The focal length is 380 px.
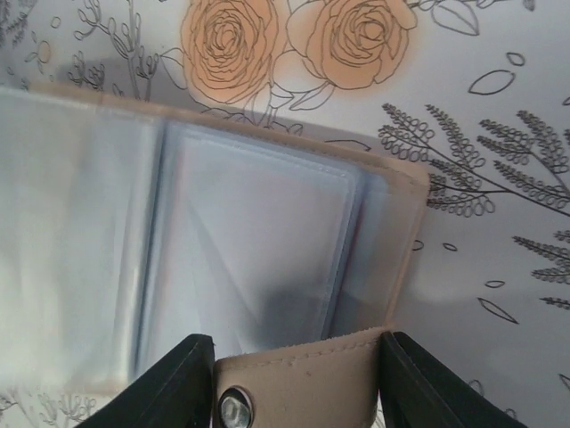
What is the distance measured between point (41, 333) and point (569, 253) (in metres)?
0.183

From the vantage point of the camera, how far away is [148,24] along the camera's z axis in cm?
13.0

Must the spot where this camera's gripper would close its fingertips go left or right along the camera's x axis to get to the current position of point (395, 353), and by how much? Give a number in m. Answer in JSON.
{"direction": "right", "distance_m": 0.019}

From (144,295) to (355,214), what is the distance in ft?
0.274

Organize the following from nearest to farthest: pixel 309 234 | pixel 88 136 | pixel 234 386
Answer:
1. pixel 234 386
2. pixel 309 234
3. pixel 88 136

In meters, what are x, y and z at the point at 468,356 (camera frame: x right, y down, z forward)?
(0.044, 0.034, 0.090)

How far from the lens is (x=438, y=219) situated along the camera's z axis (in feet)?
0.295

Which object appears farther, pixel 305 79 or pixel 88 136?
pixel 88 136

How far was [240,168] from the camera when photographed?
109 millimetres

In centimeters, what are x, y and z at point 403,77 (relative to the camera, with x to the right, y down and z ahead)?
(2.9, -3.3, 9.1)

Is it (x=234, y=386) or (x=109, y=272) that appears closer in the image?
(x=234, y=386)

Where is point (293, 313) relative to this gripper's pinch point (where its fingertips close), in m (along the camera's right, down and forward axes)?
(-0.002, -0.007, 0.012)

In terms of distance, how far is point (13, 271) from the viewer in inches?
6.03

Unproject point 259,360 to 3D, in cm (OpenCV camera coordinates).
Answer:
(-0.5, 2.8, 7.3)

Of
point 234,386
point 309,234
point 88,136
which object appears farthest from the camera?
point 88,136

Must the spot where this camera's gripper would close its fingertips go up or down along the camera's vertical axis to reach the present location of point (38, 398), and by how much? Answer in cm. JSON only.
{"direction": "down", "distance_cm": 5.7}

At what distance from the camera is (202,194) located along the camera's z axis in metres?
0.116

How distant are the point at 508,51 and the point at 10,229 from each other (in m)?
0.174

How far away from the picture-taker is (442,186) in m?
0.089

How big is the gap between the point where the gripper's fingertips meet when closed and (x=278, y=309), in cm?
1.7

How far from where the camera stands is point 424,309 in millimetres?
94

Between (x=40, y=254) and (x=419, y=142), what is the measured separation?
0.143 metres

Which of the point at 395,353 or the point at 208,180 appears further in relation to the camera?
the point at 208,180

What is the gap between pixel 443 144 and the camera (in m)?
0.088

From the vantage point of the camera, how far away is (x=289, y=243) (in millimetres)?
105
